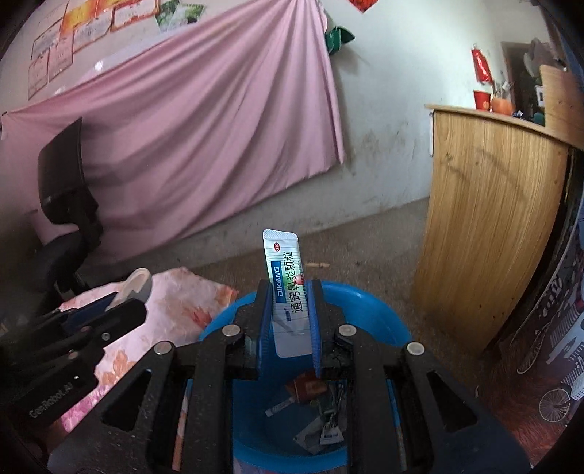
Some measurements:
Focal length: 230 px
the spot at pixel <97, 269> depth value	96.3cm
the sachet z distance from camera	12.3cm
